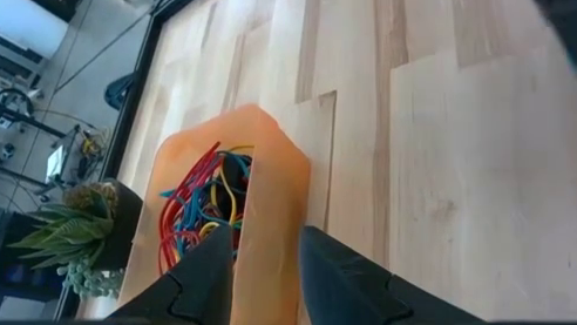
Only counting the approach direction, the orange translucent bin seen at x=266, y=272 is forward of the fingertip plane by 10 cm.
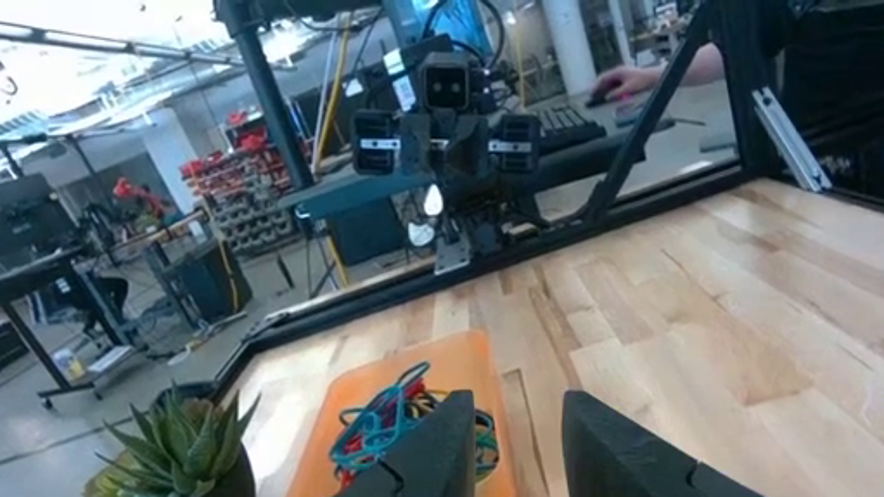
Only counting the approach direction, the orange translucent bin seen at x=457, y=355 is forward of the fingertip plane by 27 cm.
